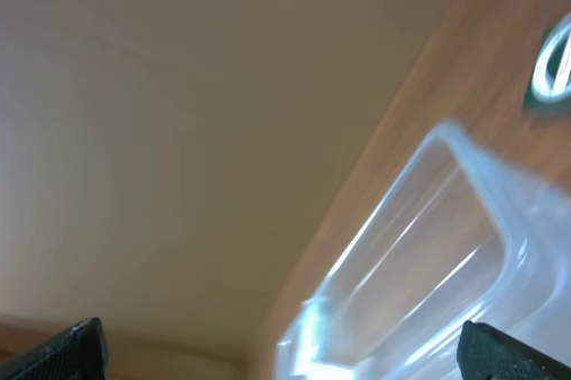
[request] In the direction the gripper is pointing, how far off is the container seen at column 475, row 248? (Unit: cm) Leave out the unit.
[reply] 20.0
[request] Find the left/right offset of the container seen at column 475, row 248 relative to the tips of the gripper. (Unit: cm) Leave out the unit. Count right as positive.
[reply] 15.6
